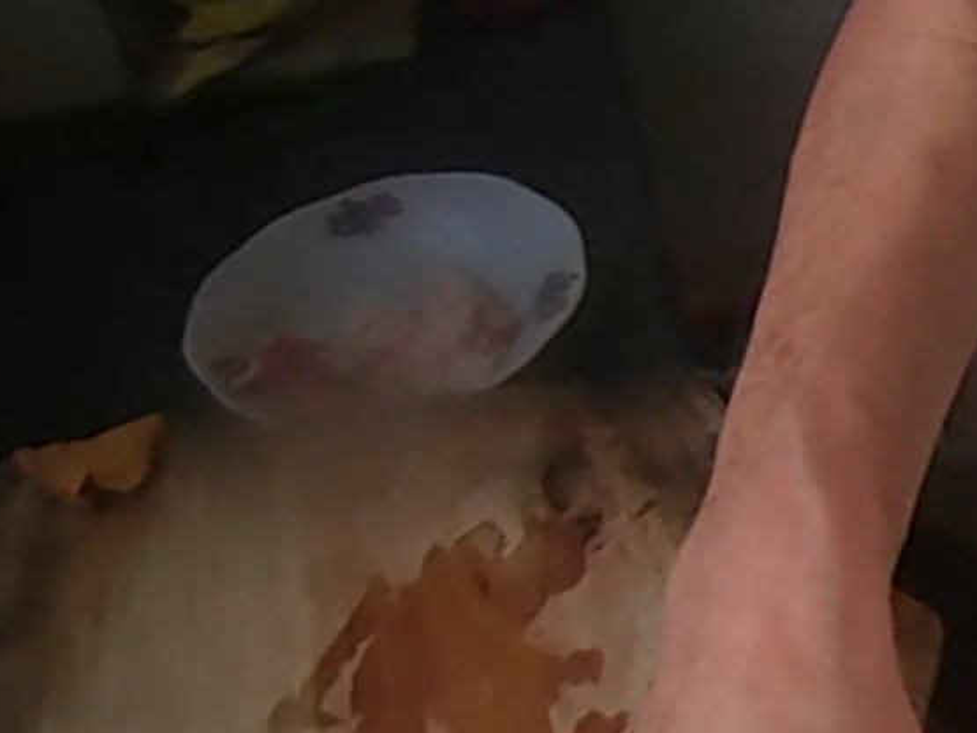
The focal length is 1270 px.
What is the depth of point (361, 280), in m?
0.617
